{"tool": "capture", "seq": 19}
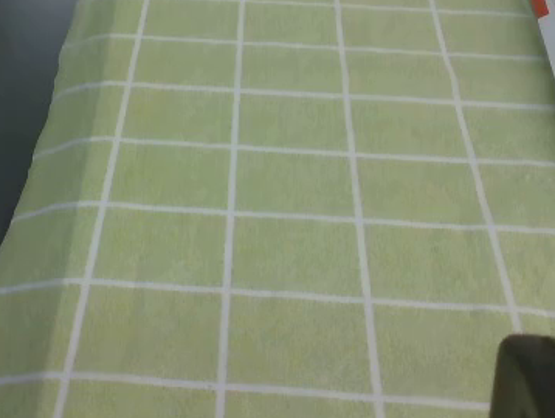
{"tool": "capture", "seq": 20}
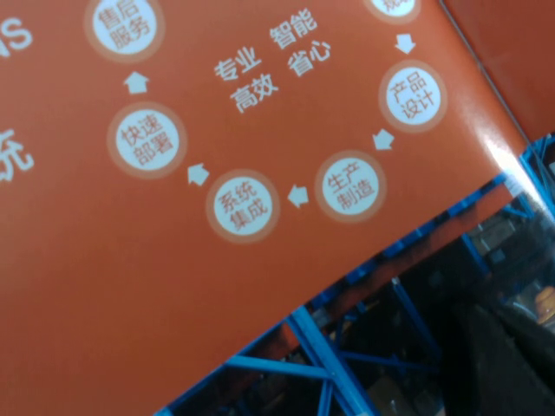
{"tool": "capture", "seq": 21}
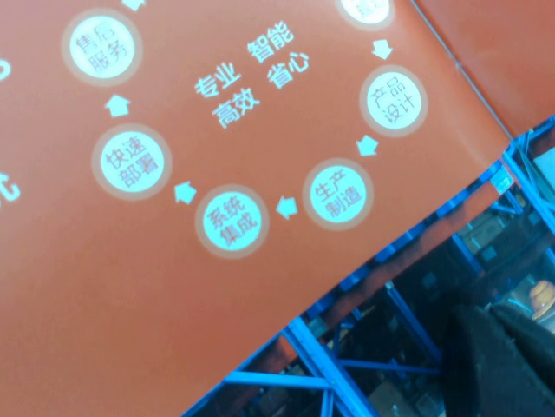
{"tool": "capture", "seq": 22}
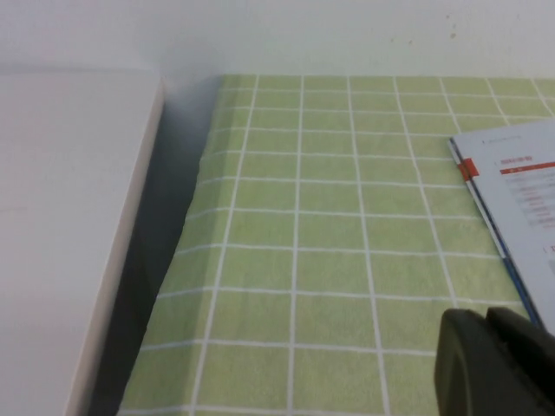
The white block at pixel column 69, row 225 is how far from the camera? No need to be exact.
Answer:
39 cm
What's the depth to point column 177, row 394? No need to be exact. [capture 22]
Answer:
28 cm
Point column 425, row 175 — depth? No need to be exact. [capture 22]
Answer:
43 cm
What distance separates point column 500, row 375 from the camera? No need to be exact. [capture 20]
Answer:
8 cm
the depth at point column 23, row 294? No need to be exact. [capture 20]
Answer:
11 cm
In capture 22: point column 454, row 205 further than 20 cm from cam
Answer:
Yes
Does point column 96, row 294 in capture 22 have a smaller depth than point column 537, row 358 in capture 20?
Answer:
No
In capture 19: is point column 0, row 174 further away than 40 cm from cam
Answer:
Yes
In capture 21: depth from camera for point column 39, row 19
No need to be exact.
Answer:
12 cm
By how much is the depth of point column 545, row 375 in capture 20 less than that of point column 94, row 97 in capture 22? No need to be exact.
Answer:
46 cm
